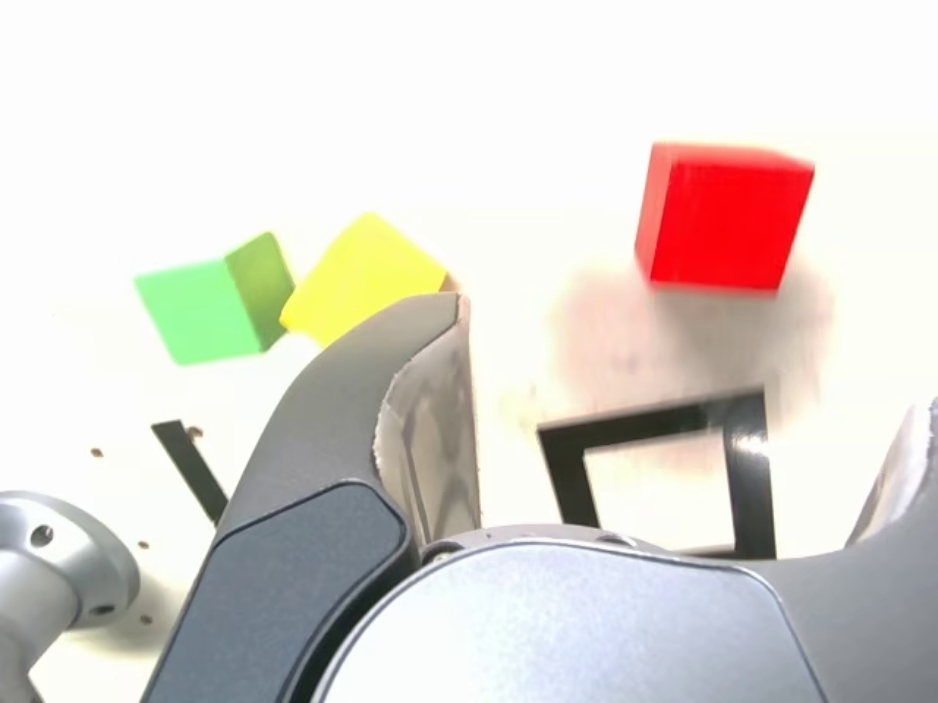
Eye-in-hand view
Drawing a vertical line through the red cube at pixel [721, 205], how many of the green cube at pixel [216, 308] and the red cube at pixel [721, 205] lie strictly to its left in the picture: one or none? one
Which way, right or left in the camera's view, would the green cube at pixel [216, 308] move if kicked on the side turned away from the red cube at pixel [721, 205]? right
